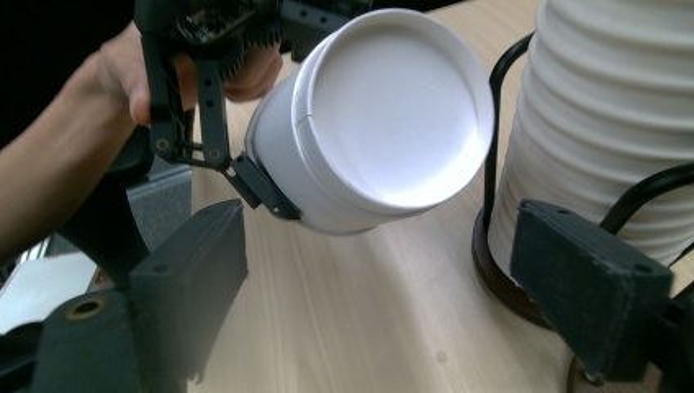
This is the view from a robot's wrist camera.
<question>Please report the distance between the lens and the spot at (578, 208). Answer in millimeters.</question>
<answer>143 mm.</answer>
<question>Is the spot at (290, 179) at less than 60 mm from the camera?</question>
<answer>No.</answer>
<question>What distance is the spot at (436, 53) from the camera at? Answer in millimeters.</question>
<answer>112 mm.</answer>
